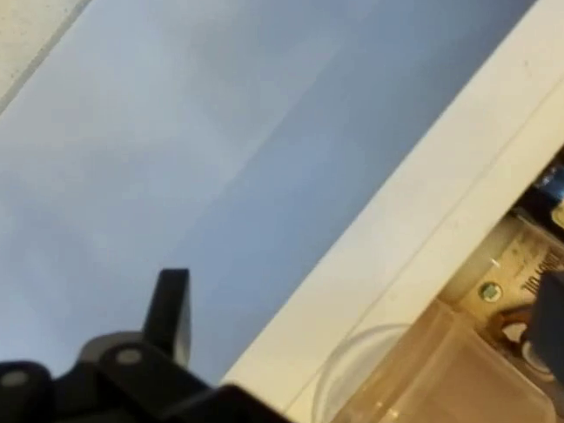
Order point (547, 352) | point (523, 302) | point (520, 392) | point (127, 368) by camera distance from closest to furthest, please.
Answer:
point (127, 368) → point (547, 352) → point (520, 392) → point (523, 302)

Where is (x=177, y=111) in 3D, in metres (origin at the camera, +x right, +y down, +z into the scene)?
(-0.103, -0.099, 0.626)

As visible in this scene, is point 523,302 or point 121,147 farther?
point 121,147

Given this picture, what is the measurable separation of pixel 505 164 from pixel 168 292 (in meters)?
0.198

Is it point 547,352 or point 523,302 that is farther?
point 523,302

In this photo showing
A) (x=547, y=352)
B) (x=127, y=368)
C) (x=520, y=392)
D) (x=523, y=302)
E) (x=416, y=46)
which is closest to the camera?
(x=127, y=368)

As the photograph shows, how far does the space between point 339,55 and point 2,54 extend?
13.88 inches

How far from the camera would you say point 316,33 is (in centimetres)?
62.3

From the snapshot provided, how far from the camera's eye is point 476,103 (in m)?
0.295

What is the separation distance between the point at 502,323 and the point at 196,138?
0.333m

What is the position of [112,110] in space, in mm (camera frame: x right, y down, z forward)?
(-171, -101, 634)

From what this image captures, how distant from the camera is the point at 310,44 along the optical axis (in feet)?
2.040

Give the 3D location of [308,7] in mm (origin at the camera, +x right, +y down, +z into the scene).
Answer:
(25, -200, 629)

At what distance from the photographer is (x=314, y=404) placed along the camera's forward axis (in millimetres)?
287

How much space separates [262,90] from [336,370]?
38.4 cm

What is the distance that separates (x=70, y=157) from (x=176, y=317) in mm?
541

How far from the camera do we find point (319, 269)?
0.967 ft

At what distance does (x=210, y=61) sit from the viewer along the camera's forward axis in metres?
0.631

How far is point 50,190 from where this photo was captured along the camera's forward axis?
0.627 m

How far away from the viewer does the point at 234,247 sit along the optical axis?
59.8cm

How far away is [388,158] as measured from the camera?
595 mm

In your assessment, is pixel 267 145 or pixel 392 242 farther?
pixel 267 145

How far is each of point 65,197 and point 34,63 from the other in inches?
5.91
